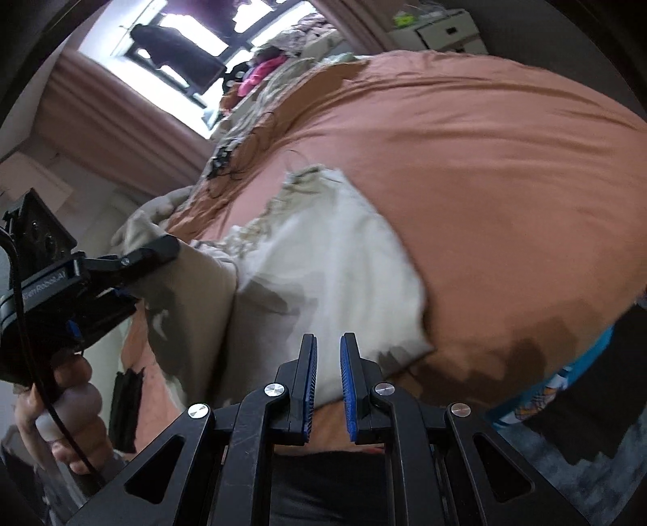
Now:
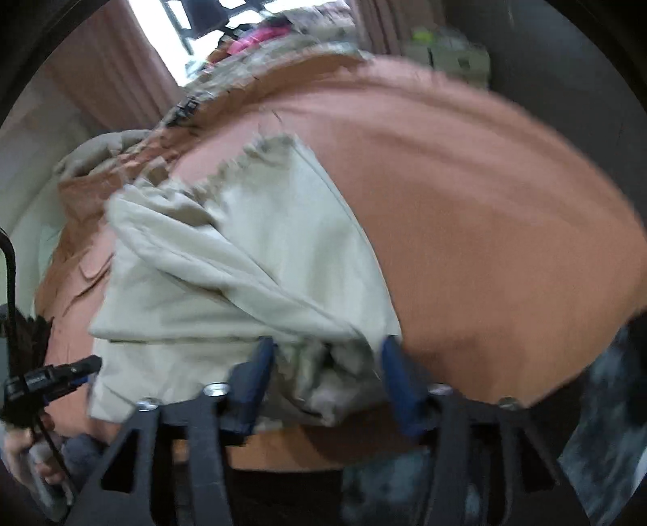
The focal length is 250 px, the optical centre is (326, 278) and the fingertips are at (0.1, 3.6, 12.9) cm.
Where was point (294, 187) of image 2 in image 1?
[330, 205]
